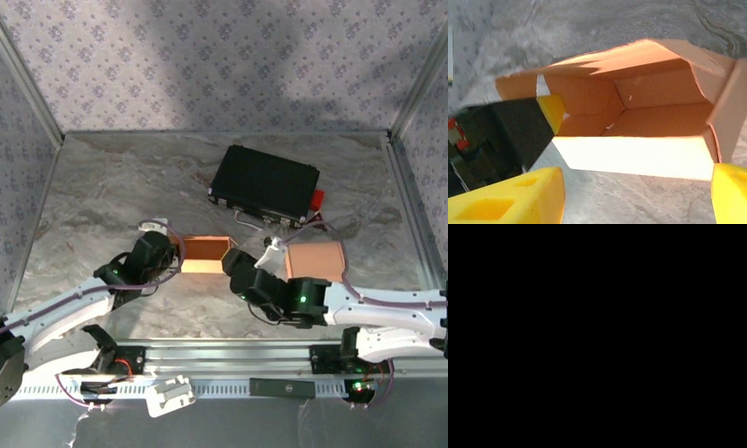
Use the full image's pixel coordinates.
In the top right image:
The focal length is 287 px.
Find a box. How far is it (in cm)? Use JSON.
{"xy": [641, 108], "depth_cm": 32.5}
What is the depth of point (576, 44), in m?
0.448
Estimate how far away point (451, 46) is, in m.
0.195
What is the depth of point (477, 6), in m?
0.710
